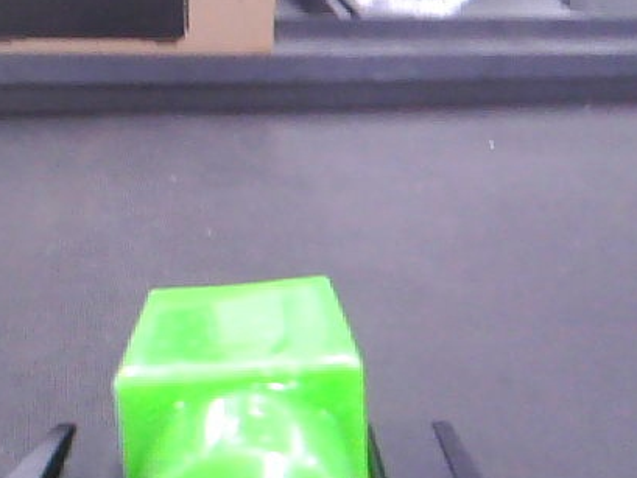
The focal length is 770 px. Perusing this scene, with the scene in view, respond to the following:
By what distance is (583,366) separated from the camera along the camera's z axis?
62.9 cm

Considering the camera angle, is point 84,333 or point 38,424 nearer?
point 38,424

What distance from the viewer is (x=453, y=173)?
2.967ft

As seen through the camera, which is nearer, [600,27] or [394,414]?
[394,414]

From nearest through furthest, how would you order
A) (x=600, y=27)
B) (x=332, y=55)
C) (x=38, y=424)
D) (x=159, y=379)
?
(x=159, y=379)
(x=38, y=424)
(x=332, y=55)
(x=600, y=27)

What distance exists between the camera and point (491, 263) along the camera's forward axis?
0.747 metres

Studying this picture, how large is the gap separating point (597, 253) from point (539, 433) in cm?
28.3

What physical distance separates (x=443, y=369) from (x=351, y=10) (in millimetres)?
1146

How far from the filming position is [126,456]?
0.334ft

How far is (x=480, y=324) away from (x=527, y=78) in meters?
0.539

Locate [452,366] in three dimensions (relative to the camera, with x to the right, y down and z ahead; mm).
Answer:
(103, 99, 610)

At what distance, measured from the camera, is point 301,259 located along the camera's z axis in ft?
2.350

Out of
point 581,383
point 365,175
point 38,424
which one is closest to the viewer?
point 38,424

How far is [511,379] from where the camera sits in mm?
605

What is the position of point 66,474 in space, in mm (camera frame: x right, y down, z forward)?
(-35, 33, 104)

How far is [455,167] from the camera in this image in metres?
0.922

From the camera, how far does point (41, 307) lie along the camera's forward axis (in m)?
0.608

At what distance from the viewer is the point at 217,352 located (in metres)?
0.111

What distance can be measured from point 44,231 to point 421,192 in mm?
401

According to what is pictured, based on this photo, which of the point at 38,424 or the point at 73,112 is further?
the point at 73,112

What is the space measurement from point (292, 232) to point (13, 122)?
1.288 ft

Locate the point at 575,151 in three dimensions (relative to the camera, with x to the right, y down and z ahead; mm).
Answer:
(313, -107, 992)
